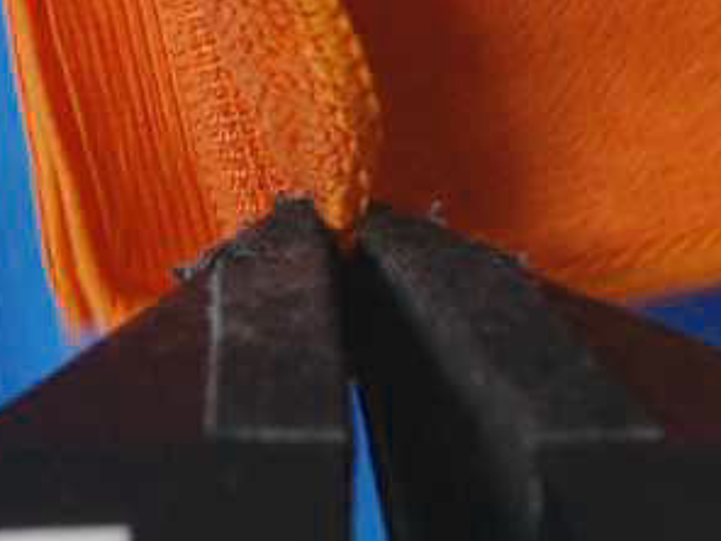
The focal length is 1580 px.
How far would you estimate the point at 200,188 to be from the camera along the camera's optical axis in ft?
0.608

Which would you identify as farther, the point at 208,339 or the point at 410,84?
the point at 410,84

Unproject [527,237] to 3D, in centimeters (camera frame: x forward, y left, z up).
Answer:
(19.3, -2.0, 0.4)

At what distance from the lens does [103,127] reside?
7.30 inches

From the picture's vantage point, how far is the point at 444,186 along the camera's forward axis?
0.192 m

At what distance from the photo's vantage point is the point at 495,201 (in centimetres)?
19.3

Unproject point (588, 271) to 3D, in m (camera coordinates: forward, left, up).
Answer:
(0.193, -0.027, 0.000)

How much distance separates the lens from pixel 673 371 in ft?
0.336

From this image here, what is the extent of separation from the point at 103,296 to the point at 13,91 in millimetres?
30

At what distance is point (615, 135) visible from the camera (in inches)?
7.44

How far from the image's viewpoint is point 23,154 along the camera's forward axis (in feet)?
0.638

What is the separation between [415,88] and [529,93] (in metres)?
0.014

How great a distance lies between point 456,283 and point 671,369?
23mm

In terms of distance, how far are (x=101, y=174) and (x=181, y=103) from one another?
1.3 cm

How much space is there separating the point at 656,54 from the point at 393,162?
0.033 meters

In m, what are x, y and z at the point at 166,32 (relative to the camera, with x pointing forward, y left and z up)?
(0.185, 0.023, 0.028)

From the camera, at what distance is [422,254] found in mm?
132

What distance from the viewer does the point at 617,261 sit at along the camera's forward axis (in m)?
0.193

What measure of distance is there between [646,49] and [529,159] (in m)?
0.019
